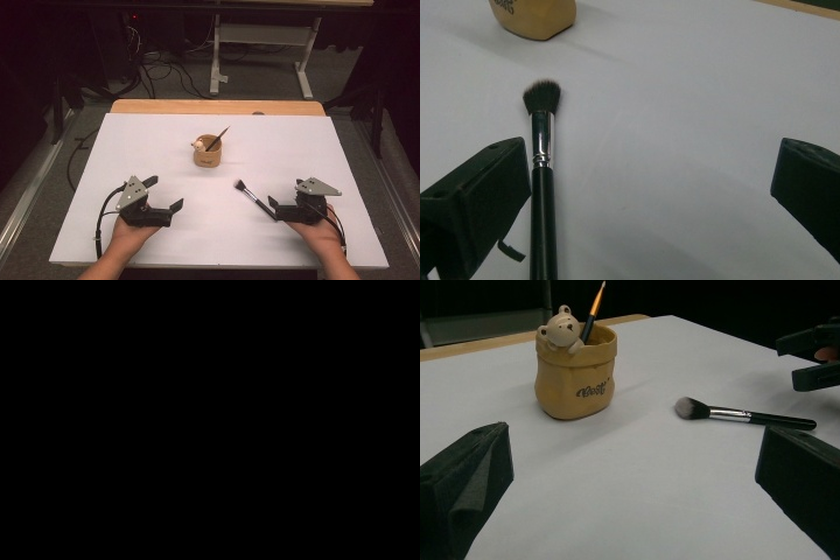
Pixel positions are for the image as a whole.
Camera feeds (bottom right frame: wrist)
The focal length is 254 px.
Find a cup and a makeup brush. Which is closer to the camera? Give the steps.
Cup: at (575, 379), depth ≈ 23.2 cm
Makeup brush: at (739, 415), depth ≈ 27.8 cm
Comparison: 23.2 < 27.8
Closer to the camera: cup
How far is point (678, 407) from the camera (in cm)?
28.3
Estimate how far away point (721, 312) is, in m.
1.08
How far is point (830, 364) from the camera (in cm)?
24.0
